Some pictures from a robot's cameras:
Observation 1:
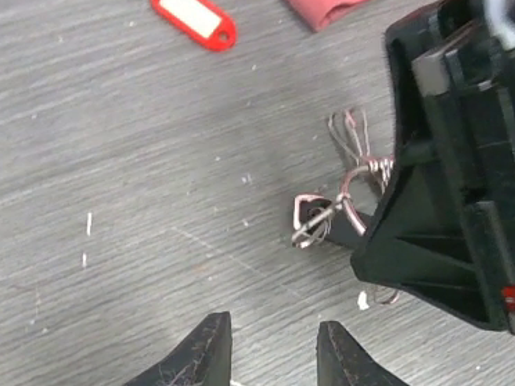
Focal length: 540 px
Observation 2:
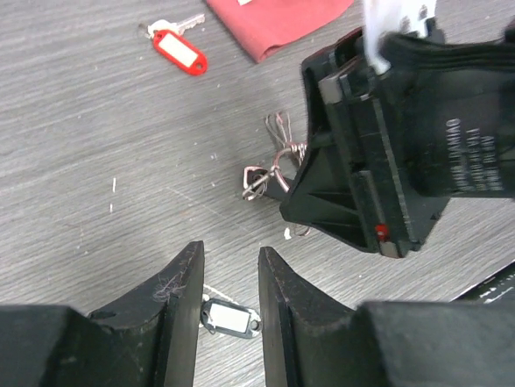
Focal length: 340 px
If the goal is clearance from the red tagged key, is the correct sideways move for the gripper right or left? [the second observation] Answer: right
